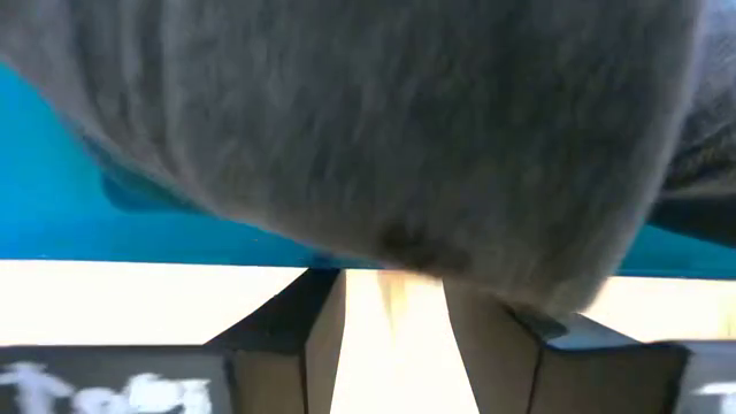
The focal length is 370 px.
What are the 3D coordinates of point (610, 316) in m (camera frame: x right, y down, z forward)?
(0.089, 0.040, 0.135)

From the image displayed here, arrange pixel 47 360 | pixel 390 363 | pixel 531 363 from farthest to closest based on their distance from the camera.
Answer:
pixel 390 363 > pixel 531 363 > pixel 47 360

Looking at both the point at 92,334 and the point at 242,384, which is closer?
the point at 242,384

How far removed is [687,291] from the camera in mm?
130

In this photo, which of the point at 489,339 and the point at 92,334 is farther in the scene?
the point at 92,334

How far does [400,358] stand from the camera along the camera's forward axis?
0.152 m

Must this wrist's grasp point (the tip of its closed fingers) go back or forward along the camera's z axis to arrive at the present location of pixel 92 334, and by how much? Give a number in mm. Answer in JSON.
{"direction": "forward", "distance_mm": 76}

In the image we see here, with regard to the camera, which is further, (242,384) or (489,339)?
(489,339)

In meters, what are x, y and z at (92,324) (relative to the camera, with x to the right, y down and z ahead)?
(-0.139, 0.059, 0.186)

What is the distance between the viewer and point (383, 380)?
0.154 m

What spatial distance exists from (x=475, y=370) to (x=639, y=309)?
9.0cm

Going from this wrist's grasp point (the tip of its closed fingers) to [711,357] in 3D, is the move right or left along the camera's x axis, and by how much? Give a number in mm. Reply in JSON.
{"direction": "right", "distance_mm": 21}

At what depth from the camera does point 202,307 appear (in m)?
0.172

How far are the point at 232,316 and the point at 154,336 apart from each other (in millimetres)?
44

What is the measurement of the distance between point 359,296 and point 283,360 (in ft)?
0.342

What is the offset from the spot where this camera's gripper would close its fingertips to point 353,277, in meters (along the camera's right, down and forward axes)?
(-0.016, 0.010, 0.046)

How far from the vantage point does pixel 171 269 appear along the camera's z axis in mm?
175

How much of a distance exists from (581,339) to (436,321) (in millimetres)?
94

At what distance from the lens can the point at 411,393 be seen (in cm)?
15.2

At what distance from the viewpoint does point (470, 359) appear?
84 millimetres

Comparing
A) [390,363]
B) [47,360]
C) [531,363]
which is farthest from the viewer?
[390,363]

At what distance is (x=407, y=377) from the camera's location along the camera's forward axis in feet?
0.498

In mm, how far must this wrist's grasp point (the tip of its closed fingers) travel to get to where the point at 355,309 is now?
54

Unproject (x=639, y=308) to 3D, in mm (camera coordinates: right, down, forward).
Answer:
(98, 36, 133)

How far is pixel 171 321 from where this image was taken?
17.5cm

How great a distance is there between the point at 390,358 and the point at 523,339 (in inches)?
3.96
